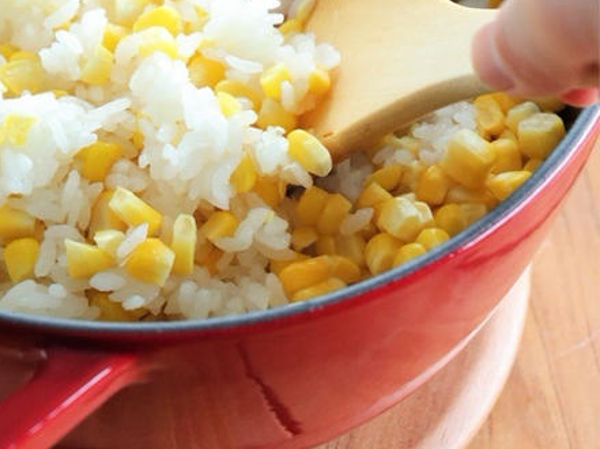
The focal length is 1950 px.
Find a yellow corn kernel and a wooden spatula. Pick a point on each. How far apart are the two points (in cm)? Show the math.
Yellow corn kernel: at (468, 158), depth ≈ 42.8 cm
Wooden spatula: at (385, 45), depth ≈ 44.7 cm
Gap across the image ≈ 2.9 cm
Depth gap = 44.7 − 42.8 = 1.9 cm
Distance = √(gap across the image² + depth gap²) = √(2.9² + 1.9²) = 3.5 cm
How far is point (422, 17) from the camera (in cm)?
44.6
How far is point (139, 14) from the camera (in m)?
0.468
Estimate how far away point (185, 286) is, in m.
0.417
